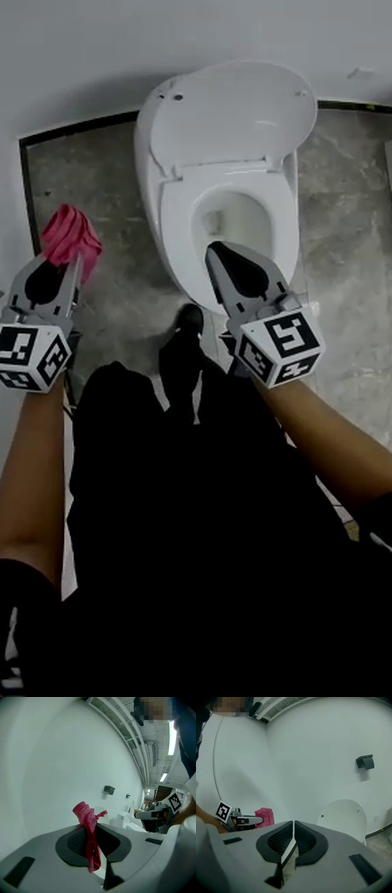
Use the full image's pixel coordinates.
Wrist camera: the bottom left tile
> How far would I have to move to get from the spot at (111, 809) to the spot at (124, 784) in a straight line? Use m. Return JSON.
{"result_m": 0.77}
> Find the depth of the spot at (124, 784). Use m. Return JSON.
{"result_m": 1.47}
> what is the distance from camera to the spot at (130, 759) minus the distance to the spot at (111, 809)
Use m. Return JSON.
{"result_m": 0.35}
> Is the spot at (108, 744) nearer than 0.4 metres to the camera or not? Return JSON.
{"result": false}
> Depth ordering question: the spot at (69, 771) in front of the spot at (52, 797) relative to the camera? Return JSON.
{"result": false}
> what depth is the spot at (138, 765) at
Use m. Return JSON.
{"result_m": 2.07}
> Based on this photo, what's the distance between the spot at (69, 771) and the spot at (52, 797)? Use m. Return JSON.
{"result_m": 0.32}
